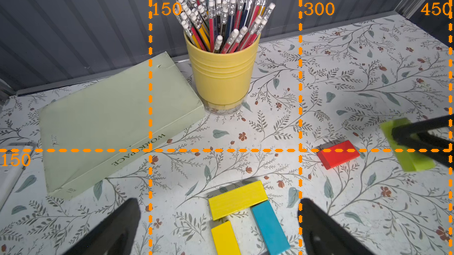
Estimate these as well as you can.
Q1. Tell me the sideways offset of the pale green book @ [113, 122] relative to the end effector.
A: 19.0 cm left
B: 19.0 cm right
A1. A

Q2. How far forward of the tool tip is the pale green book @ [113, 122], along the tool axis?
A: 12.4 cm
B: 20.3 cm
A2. B

